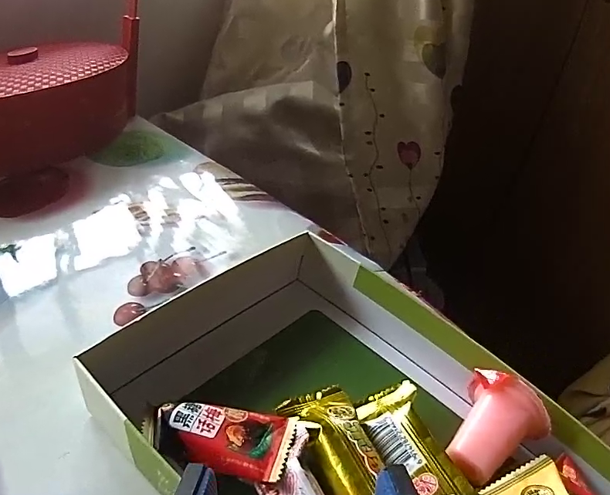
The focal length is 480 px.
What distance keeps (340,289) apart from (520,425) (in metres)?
0.123

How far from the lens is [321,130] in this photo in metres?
0.633

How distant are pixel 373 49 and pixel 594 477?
0.569 metres

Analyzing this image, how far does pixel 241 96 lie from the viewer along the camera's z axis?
64.1 centimetres

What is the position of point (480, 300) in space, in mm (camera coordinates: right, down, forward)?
(378, 102, 972)

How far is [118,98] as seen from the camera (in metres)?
0.418

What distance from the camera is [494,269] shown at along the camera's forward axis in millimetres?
929

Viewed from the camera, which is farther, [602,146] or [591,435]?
[602,146]

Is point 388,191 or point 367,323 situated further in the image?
point 388,191

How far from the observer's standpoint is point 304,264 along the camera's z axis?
0.276 m

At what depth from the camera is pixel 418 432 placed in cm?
18.4

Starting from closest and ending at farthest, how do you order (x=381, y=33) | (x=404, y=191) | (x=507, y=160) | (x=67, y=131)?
(x=67, y=131) < (x=381, y=33) < (x=404, y=191) < (x=507, y=160)

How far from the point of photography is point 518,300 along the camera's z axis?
0.916 metres

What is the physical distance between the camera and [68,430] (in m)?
0.179

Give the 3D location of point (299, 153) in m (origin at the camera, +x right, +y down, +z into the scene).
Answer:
(-0.007, -0.127, 0.631)

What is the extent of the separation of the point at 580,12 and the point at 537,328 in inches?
25.19

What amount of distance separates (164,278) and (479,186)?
750mm

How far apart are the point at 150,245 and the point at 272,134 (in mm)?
367

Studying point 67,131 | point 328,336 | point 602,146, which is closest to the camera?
point 328,336

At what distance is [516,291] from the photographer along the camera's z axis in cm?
91.5

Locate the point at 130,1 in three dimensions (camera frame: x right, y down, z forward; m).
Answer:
(-0.172, -0.266, 0.424)

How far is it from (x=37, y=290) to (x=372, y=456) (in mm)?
206

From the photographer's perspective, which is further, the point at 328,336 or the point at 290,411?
the point at 328,336
